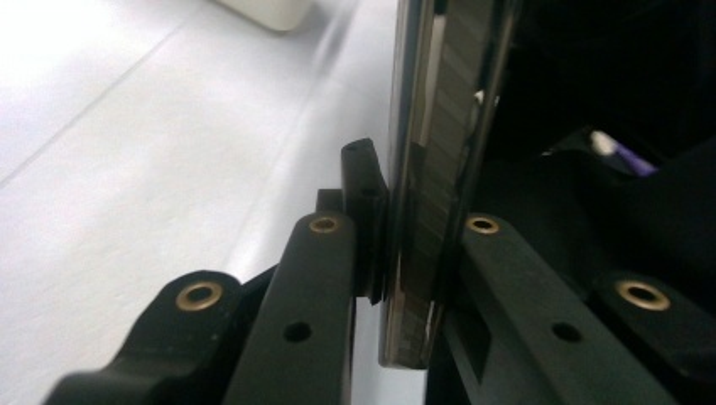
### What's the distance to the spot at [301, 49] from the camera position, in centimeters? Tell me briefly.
The depth is 27.0 cm.

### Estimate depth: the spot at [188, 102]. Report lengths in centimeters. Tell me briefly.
Roughly 20.4 cm.

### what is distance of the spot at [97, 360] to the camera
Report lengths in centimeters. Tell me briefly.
Approximately 13.0 cm.

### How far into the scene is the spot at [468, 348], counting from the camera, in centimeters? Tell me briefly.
7.5 cm.

